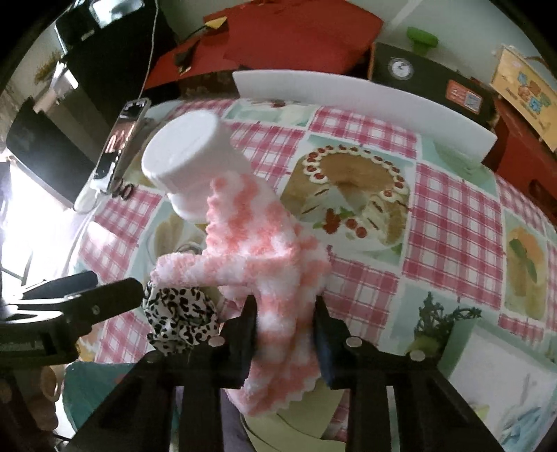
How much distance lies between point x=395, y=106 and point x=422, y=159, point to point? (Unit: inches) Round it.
4 in
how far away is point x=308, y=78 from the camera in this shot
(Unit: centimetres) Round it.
23 cm
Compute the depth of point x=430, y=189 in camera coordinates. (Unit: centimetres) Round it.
17 cm
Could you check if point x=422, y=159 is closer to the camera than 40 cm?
yes
